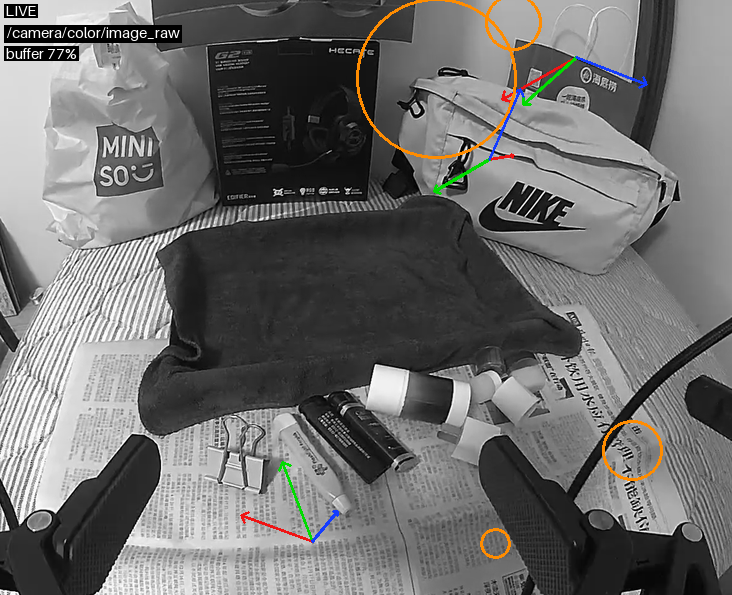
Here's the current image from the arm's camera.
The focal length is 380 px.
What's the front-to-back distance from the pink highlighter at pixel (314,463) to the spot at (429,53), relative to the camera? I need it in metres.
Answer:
0.259
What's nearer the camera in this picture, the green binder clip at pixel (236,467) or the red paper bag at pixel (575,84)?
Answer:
green binder clip
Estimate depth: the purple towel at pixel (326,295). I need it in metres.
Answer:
0.376
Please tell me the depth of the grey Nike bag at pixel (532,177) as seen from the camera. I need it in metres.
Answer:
0.430
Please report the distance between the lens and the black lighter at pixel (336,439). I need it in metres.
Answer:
0.256
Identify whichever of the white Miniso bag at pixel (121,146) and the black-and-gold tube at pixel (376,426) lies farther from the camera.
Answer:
white Miniso bag
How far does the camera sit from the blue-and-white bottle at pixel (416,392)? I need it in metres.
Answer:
0.266
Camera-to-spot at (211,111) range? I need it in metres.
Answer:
0.439
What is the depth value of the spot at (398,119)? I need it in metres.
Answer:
0.556
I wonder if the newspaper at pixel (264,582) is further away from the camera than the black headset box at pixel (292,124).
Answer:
no
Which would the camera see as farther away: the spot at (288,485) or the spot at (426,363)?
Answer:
spot at (426,363)
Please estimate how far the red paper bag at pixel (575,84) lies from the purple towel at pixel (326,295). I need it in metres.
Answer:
0.501
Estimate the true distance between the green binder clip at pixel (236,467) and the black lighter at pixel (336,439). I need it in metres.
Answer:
0.073
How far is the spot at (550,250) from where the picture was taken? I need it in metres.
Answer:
0.468
